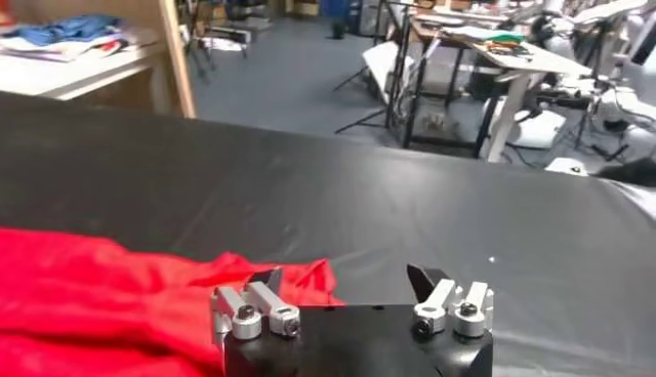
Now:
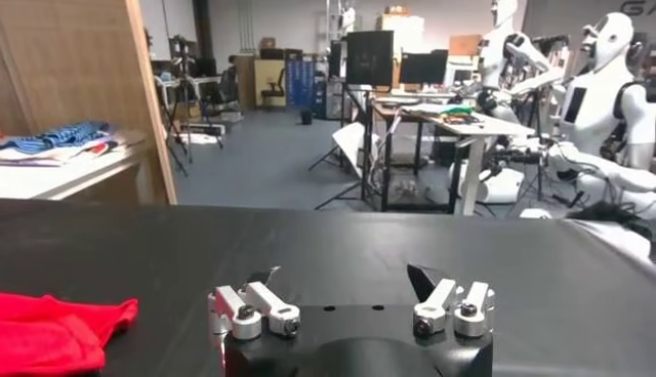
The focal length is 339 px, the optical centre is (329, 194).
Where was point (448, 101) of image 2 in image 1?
[497, 26]
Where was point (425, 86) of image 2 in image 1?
[475, 5]
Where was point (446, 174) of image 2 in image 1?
[479, 110]
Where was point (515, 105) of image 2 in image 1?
[575, 36]
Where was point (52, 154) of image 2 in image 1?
[60, 48]
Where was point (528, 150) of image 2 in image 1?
[578, 92]
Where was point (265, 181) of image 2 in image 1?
[288, 98]
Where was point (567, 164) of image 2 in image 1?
[619, 113]
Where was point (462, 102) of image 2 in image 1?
[514, 29]
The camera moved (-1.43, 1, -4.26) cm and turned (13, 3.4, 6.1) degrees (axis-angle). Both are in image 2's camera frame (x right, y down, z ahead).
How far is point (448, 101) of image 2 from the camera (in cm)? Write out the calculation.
Same point in image 1: (497, 26)
Lens distortion: small
With the camera's turn undone = (497, 26) rotated by (-13, -3.4, -6.1) degrees = (447, 103)
Shift in y = 103 - 101 = 2 px, too small to triangulate
Estimated depth ~ 281.3 cm
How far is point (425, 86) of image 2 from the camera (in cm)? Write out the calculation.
Same point in image 1: (475, 5)
Lens distortion: small
With the camera's turn undone = (475, 5) rotated by (-13, -3.4, -6.1) degrees = (425, 87)
Shift in y = 87 - 86 = 1 px, too small to triangulate
Estimated depth ~ 379.7 cm
